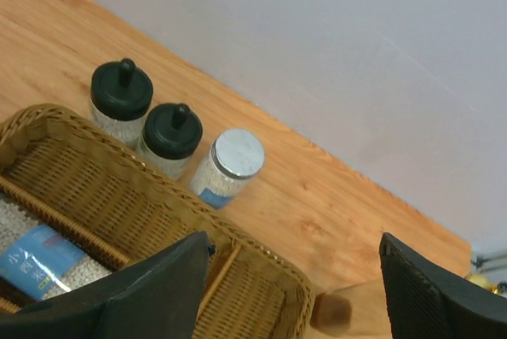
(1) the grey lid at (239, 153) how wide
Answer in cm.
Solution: 5.4
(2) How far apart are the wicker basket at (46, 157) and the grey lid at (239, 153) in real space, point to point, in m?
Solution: 0.234
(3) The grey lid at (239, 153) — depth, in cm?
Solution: 39.1
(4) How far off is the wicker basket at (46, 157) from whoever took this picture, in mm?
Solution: 422
